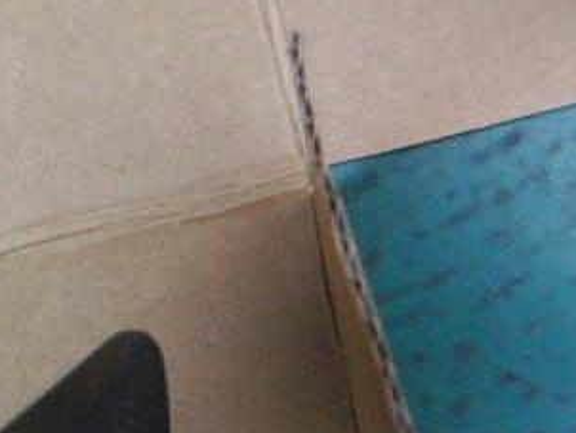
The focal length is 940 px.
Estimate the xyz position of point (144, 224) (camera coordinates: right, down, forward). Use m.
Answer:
(-0.028, 0.001, 0.191)

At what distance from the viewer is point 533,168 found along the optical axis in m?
0.179

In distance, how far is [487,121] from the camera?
0.180m

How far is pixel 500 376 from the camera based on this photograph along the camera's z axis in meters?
0.181

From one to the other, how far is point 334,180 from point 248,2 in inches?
1.57

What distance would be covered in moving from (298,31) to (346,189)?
0.033 meters

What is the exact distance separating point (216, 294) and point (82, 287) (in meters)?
0.027

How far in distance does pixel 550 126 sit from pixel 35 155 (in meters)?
0.103

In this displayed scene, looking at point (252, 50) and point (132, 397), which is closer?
point (132, 397)

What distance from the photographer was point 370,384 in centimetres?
18.3

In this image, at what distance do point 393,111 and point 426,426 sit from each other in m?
0.061

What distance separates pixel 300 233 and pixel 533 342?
0.163 ft

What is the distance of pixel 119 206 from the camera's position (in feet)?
0.630

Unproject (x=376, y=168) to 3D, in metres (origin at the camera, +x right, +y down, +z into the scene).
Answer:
(0.017, -0.009, 0.184)

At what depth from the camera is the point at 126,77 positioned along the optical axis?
192mm

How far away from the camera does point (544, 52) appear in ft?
0.586

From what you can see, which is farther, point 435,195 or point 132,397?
point 435,195

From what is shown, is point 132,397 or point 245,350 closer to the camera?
point 132,397

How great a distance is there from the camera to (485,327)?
181 millimetres

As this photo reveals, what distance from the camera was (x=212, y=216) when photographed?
0.189 m

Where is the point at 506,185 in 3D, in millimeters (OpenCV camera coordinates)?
(42, -6, 180)
